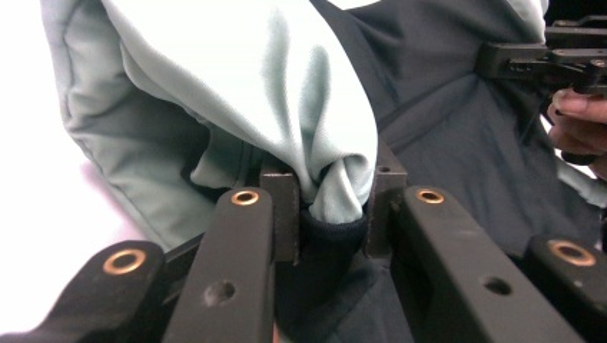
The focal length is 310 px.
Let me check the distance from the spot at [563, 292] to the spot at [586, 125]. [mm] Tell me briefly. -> That's roughly 245 mm.
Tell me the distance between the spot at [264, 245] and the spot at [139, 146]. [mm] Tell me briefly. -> It comes to 73 mm.
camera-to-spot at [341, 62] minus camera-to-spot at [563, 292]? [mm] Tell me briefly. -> It's 31 mm deeper.
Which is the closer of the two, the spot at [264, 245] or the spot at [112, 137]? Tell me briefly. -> The closer one is the spot at [264, 245].
